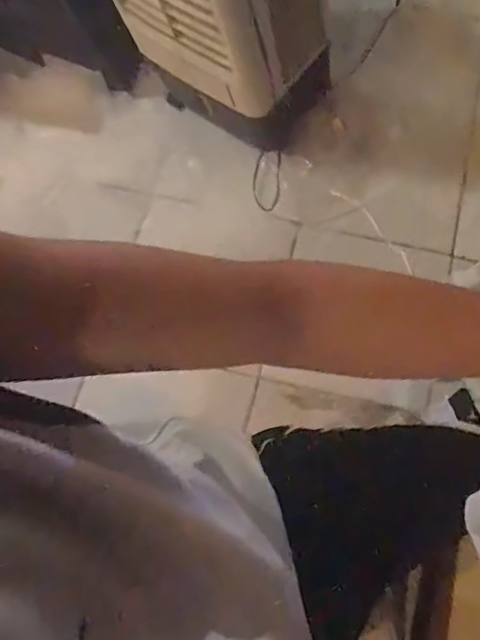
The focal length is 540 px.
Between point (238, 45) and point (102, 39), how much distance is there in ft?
1.44

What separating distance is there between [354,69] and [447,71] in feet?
0.81

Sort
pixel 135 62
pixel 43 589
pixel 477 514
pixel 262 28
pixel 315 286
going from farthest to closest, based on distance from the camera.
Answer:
pixel 135 62, pixel 262 28, pixel 477 514, pixel 315 286, pixel 43 589

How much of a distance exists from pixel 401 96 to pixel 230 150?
512 millimetres

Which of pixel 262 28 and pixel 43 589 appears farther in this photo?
pixel 262 28

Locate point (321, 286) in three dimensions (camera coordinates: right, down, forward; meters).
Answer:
(0.060, -0.025, 0.364)

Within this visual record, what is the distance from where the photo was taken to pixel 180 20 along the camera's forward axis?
110.2cm

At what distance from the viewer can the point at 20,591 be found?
261 millimetres

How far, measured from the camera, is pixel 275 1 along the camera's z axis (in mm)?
1004

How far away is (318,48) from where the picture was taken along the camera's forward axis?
1166 millimetres

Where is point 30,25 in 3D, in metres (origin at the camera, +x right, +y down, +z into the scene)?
(-0.484, -0.725, 1.397)

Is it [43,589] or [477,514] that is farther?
[477,514]

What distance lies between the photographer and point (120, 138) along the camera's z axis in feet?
5.26

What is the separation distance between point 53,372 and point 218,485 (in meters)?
0.26

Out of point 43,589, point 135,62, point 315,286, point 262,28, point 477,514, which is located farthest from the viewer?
point 135,62

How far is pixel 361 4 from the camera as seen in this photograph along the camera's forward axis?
1444 mm

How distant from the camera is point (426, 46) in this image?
1289mm

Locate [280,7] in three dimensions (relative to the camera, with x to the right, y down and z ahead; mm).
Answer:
(87, -621, 1016)

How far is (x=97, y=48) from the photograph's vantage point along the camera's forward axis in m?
1.41

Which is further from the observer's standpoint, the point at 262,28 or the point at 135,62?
the point at 135,62

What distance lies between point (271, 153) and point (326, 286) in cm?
111.0

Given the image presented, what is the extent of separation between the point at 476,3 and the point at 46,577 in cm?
174.8

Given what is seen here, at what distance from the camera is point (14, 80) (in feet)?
5.04
